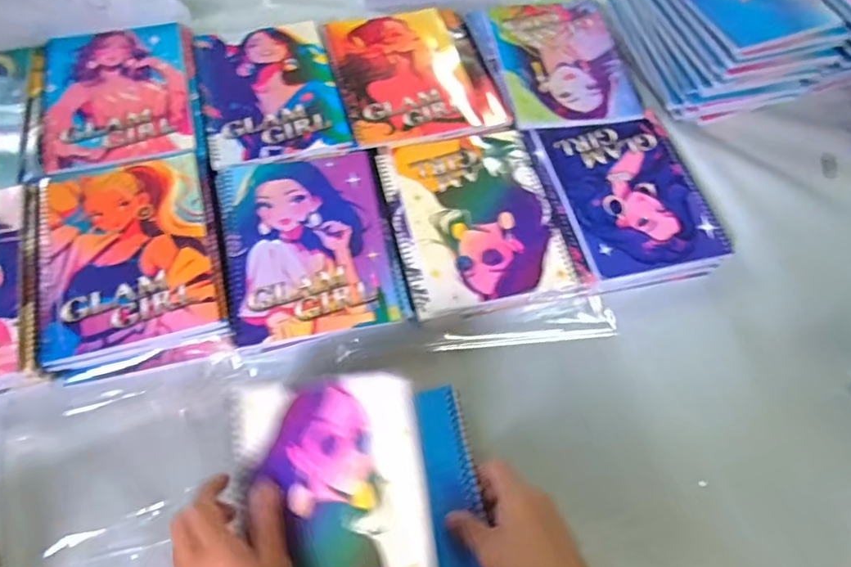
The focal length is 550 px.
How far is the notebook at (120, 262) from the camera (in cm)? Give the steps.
Opposite edges: (131, 163), (131, 356)
Physical size: about 18.0 cm
Size in the image = 356 - 163 = 193 px
Distance from the camera = focal length * physical size / size in the image = 550 * 18.0 / 193 = 51.3 cm
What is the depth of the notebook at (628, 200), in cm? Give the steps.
Opposite edges: (590, 124), (664, 280)
Physical size: about 18.5 cm
Size in the image = sqrt((664 - 590)^2 + (280 - 124)^2) = 173 px
Distance from the camera = focal length * physical size / size in the image = 550 * 18.5 / 173 = 58.8 cm
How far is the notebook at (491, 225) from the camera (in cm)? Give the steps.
Opposite edges: (403, 265), (572, 232)
Physical size: about 17.5 cm
Size in the image = sqrt((572 - 403)^2 + (265 - 232)^2) = 172 px
Distance from the camera = focal length * physical size / size in the image = 550 * 17.5 / 172 = 56.0 cm
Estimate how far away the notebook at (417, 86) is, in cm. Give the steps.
Opposite edges: (321, 27), (511, 122)
Physical size: about 25.4 cm
Size in the image = sqrt((511 - 321)^2 + (122 - 27)^2) = 212 px
Distance from the camera = focal length * physical size / size in the image = 550 * 25.4 / 212 = 65.9 cm
